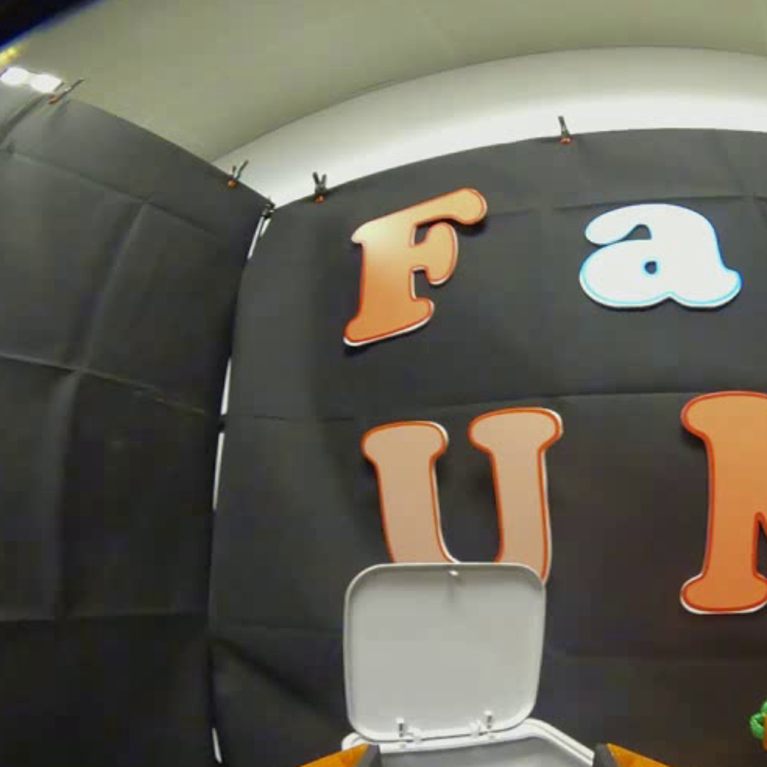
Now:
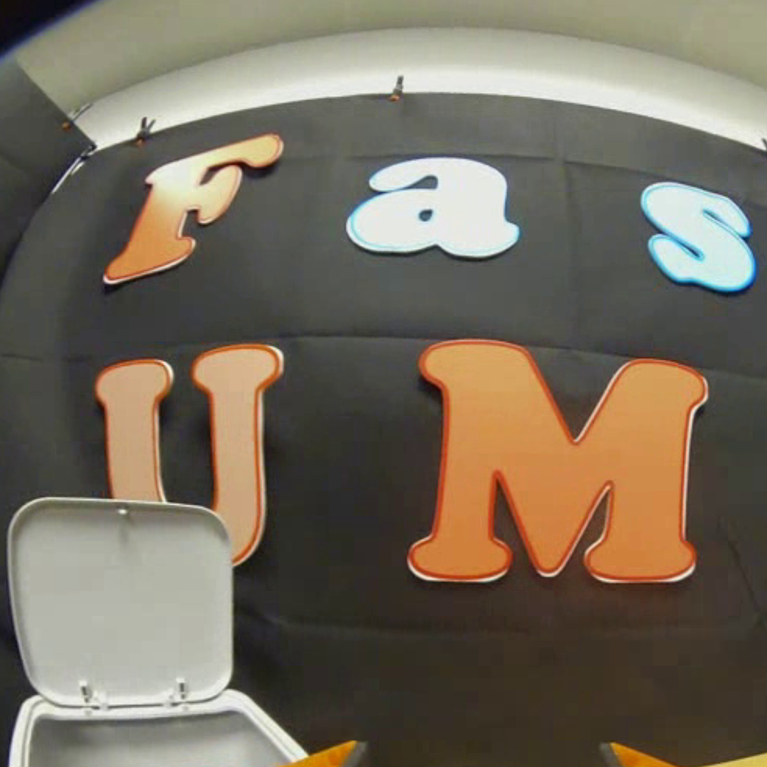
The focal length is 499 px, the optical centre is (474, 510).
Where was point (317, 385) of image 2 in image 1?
[589, 442]
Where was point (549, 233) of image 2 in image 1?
[765, 275]
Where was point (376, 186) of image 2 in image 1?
[594, 239]
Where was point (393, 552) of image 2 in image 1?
[667, 590]
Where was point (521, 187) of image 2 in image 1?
[727, 231]
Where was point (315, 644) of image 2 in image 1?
[594, 674]
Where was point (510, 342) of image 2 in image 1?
[759, 391]
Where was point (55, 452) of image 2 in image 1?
[325, 508]
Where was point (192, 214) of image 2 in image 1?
[419, 275]
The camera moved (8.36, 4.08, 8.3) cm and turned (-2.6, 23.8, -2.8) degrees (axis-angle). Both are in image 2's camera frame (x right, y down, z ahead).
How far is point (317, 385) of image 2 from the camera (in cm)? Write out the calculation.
Match in image 1: (589, 442)
Lens distortion: too large to triangulate
Depth ≈ 60.6 cm
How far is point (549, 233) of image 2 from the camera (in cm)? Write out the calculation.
Match in image 1: (765, 275)
Lens distortion: too large to triangulate
Depth ≈ 62.6 cm
